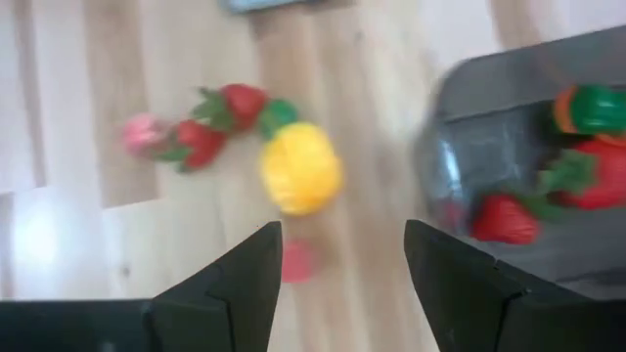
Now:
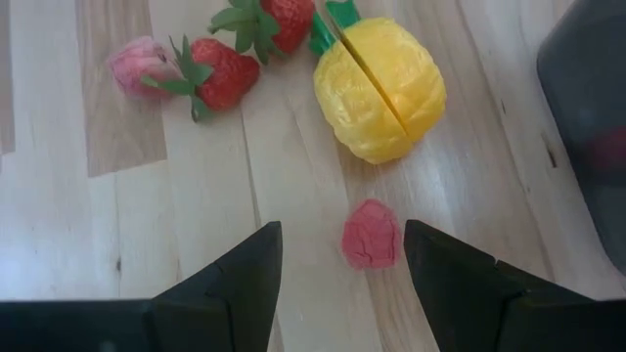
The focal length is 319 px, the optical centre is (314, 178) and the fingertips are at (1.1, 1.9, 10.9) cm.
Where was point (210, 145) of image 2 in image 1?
[190, 190]
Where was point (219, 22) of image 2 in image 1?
[198, 114]
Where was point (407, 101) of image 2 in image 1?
[314, 186]
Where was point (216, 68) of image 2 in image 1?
[195, 143]
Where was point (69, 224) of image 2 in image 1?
[89, 241]
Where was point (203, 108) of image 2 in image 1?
[185, 164]
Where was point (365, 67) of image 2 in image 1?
[290, 162]
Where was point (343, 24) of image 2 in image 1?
[282, 123]
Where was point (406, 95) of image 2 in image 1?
[314, 182]
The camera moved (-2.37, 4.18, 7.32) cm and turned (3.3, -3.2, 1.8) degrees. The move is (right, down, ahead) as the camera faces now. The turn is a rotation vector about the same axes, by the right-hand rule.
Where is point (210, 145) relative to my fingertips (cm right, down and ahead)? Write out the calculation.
Match in image 1: (190, 190)
Lens distortion: small
Corrected for the turn = (190, 190) rotated by (-3.3, 3.2, -1.8) degrees = (210, 212)
Parallax in y = 212 - 145 = 67 px
Pixels from centre = 212 - 178 = 34 px
Depth = (focal length * move down - pixels from centre * move ahead) / parallax = (319 * 4.18 - 34 * 7.32) / 67 = (1333.42 - 248.88) / 67 = 1084.54 / 67 = 16.2 cm
Right of the camera = (x - centre x) * depth / focal length = (210 - 314) * 16.2 / 319 = -5.3 cm
Down from the camera = (y - centre y) * depth / focal length = (145 - 178) * 16.2 / 319 = -1.7 cm
From the fingertips = (right, down, depth) - fingertips = (-5.3, -1.7, 16.2) - (1.1, 1.9, 10.9) = (-6.4, -3.6, 5.3) cm
Would the fingertips close on that exact spot? no
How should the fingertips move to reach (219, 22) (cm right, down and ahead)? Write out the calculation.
Match in image 1: (198, 114)
Lens distortion: small
Corrected for the turn = (198, 114) rotated by (-3.3, 3.2, -1.8) degrees = (217, 137)
Parallax in y = 137 - 22 = 115 px
Pixels from centre = 137 - 178 = -41 px
Depth = (focal length * move down - pixels from centre * move ahead) / parallax = (319 * 4.18 - (-41) * 7.32) / 115 = (1333.42 - (-300.12)) / 115 = 1633.54 / 115 = 14.2 cm
Right of the camera = (x - centre x) * depth / focal length = (219 - 314) * 14.2 / 319 = -4.2 cm
Down from the camera = (y - centre y) * depth / focal length = (22 - 178) * 14.2 / 319 = -6.9 cm
From the fingertips = (right, down, depth) - fingertips = (-4.2, -6.9, 14.2) - (1.1, 1.9, 10.9) = (-5.3, -8.8, 3.3) cm
Would the fingertips close on that exact spot? no
